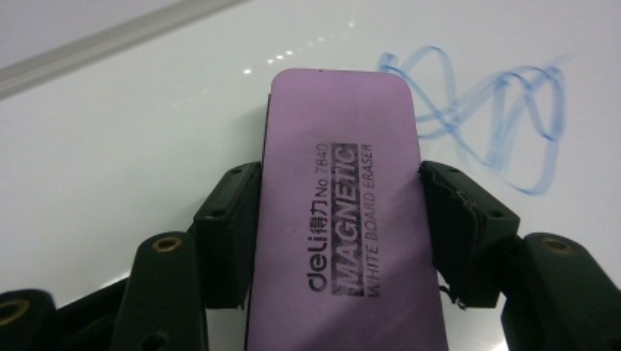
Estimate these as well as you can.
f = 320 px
### What distance separates the spot at (586, 41) from the camera?
(a) 9.6 centimetres (b) 16.9 centimetres (c) 29.7 centimetres
(b)

### Need depth of the spot at (321, 199) from the camera.
(a) 16.1 centimetres (b) 8.5 centimetres
(b)

### Could you estimate how far the purple eraser at (352, 220) is from the camera?
(a) 8.3 centimetres (b) 4.4 centimetres
(a)

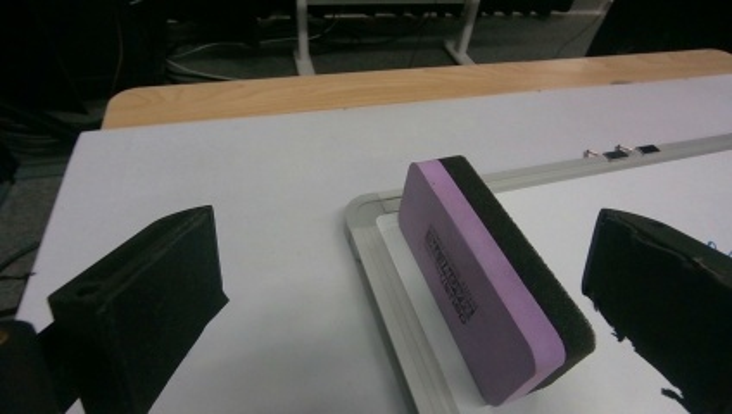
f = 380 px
### What distance separates the eraser at (482, 285) from the camera?
(a) 7.1 centimetres (b) 21.3 centimetres (c) 14.8 centimetres (d) 10.3 centimetres
(c)

### Need depth of the spot at (275, 92) from the camera.
(a) 25.6 centimetres (b) 36.6 centimetres (c) 18.0 centimetres
(b)

### Could you estimate how far the spot at (708, 382) is from the camera?
(a) 6.4 centimetres (b) 3.0 centimetres
(a)

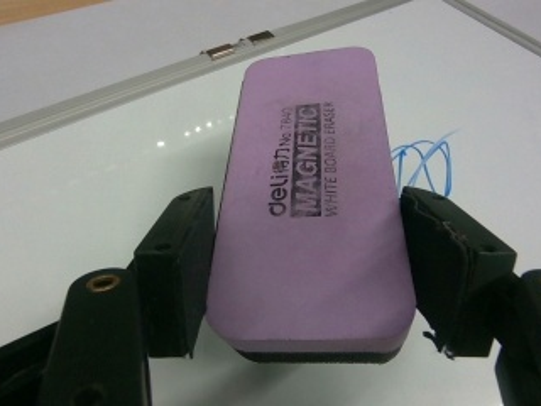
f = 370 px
### What distance separates the spot at (475, 163) from the camera?
(a) 127.2 centimetres (b) 38.5 centimetres (c) 21.2 centimetres (d) 70.0 centimetres
(c)

### Need depth of the purple whiteboard eraser at (311, 195) from the camera.
(a) 9.8 centimetres (b) 18.0 centimetres
(a)

### Could you estimate how far the spot at (475, 373) is from the camera?
(a) 7.0 centimetres (b) 29.6 centimetres (c) 14.4 centimetres (d) 60.7 centimetres
(c)

